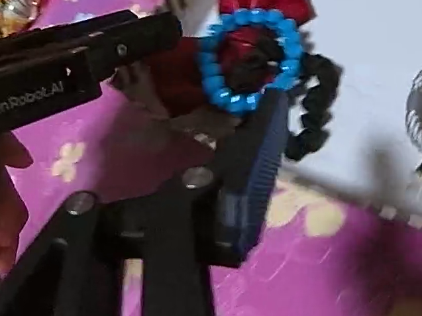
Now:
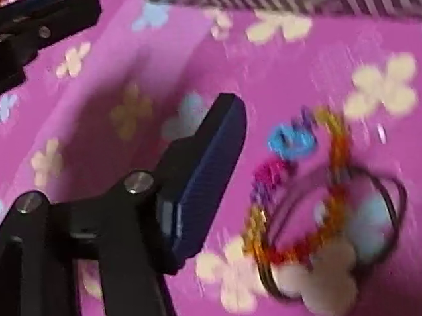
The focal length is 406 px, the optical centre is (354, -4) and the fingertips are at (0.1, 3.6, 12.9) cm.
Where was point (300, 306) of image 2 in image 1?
out of view
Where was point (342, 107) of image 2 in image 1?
out of view
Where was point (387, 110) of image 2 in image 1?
out of view
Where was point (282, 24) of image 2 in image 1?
[306, 208]
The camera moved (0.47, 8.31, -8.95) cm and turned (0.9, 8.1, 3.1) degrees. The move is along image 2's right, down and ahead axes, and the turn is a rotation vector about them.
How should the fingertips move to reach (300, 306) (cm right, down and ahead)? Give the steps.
Same point in image 1: out of view, so can't triangulate
Depth by eye ~ 13.6 cm
Right of the camera ~ -2.3 cm
Down from the camera ~ 13.4 cm
From the fingertips = (right, down, depth) - fingertips = (-2.3, 13.4, 13.6) - (0.1, 3.6, 12.9) = (-2.4, 9.8, 0.7) cm
Between the fingers? no
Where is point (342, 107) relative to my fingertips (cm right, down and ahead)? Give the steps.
Same point in image 1: out of view, so can't triangulate
Depth by eye ~ 20.1 cm
Right of the camera ~ -0.6 cm
Down from the camera ~ 5.7 cm
From the fingertips = (right, down, depth) - fingertips = (-0.6, 5.7, 20.1) - (0.1, 3.6, 12.9) = (-0.7, 2.1, 7.2) cm
Between the fingers? no
